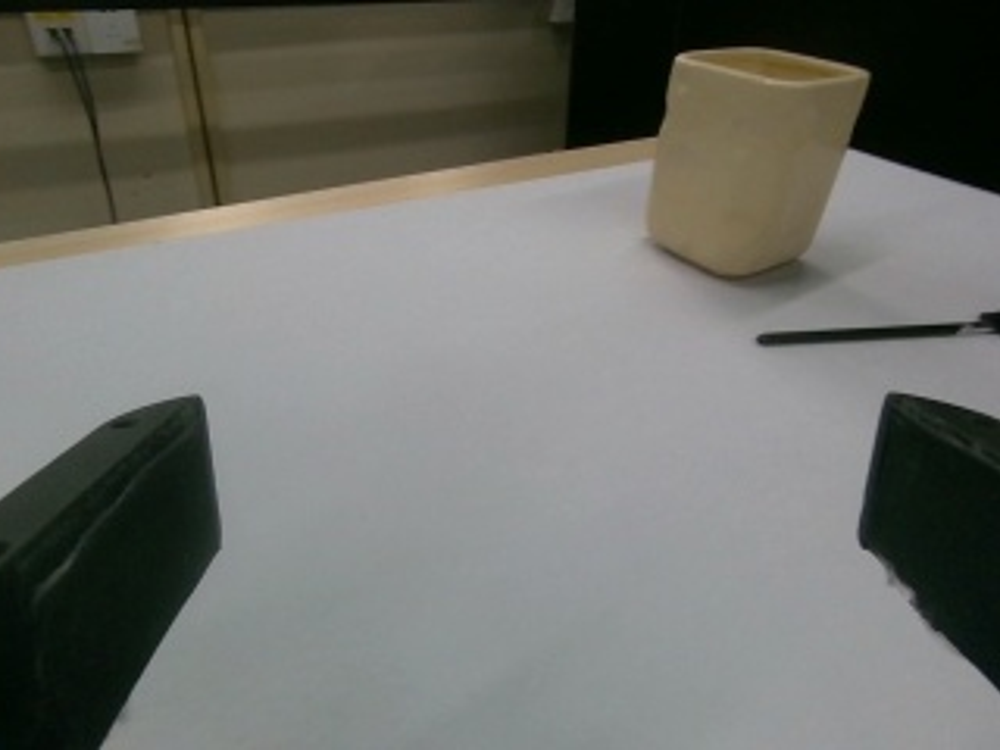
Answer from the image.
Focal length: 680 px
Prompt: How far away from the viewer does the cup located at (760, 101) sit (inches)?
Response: around 13.2 in

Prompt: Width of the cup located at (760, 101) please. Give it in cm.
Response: around 9.9 cm

